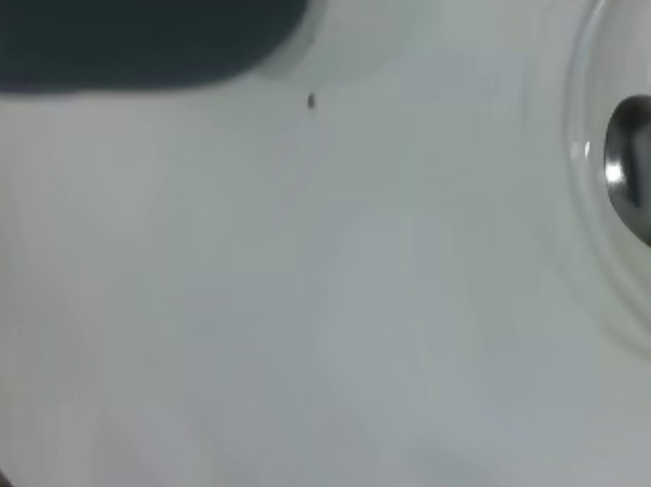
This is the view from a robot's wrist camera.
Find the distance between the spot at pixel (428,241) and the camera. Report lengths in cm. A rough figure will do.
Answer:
31 centimetres.
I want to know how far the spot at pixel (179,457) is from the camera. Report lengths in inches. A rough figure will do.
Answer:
19 inches.
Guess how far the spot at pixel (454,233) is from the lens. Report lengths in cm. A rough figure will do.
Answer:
30 centimetres.
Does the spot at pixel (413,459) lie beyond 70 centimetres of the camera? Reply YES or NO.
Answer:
NO.
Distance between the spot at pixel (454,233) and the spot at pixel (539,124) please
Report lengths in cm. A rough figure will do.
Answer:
4 centimetres.
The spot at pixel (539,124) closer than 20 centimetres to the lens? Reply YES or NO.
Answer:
NO.
